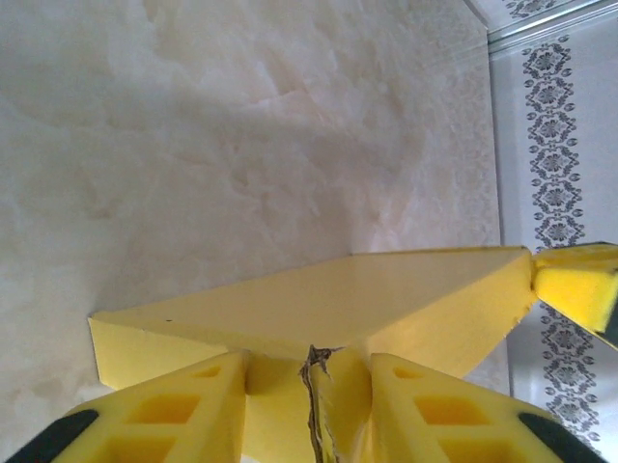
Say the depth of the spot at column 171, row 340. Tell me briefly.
Roughly 116 millimetres.
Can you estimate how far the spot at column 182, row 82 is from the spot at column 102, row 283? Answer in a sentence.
It's about 116 millimetres.
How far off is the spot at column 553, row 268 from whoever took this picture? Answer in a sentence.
It's 210 millimetres away.
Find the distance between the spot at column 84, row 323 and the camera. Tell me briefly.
Looks like 166 millimetres.
